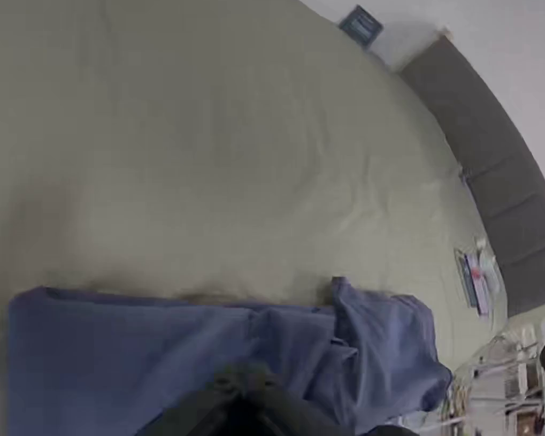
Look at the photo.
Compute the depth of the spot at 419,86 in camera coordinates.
It's 1.154 meters away.
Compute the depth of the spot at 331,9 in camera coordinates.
It's 1.022 meters away.
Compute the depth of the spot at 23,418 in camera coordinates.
It's 0.096 meters away.
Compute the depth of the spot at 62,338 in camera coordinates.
It's 0.125 meters away.
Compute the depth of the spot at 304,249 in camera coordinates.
It's 0.304 meters away.
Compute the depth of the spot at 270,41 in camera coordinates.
It's 0.499 meters away.
